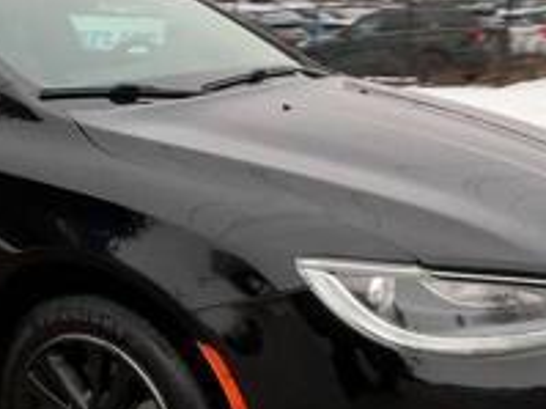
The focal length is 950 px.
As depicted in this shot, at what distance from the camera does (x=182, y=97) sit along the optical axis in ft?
8.93

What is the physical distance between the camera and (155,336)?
2130 mm

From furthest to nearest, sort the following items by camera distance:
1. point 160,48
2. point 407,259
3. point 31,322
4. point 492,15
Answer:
1. point 492,15
2. point 160,48
3. point 31,322
4. point 407,259

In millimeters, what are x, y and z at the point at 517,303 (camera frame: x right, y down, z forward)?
(493, 207, 2034)

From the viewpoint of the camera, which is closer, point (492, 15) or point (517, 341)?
point (517, 341)

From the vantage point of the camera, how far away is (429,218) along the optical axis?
209 cm

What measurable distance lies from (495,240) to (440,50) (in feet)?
49.6

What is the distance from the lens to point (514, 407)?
197 cm

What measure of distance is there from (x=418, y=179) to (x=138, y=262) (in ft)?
2.25

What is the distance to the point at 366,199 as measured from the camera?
212 cm

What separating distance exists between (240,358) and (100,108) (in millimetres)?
828

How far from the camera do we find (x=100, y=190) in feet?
7.17

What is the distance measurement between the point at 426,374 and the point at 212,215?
0.56 metres

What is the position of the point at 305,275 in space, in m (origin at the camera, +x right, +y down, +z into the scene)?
(0.06, 0.15, 1.97)

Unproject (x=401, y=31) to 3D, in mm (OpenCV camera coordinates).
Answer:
(2095, -2883, 16634)

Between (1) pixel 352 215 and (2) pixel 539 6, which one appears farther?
(2) pixel 539 6

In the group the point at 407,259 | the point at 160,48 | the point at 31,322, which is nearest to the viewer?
the point at 407,259

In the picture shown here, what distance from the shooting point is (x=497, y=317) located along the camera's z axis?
201cm

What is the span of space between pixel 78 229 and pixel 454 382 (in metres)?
0.90

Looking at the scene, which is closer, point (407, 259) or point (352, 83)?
point (407, 259)

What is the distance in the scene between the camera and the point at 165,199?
2.12 meters

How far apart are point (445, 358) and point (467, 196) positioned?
46 cm

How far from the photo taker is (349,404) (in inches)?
76.5
